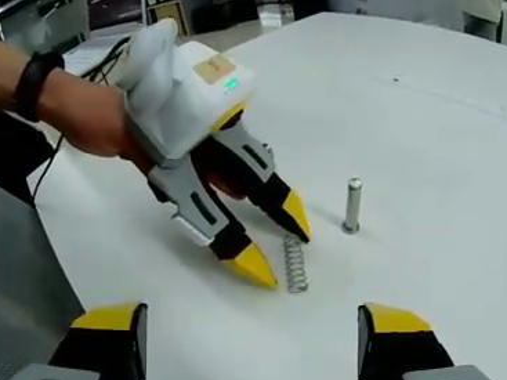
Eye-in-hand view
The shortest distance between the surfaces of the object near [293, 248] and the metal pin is 4 centimeters.
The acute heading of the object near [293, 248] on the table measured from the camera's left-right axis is 89 deg.
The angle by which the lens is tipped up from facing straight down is 48 deg.
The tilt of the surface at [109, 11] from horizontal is 77 deg.
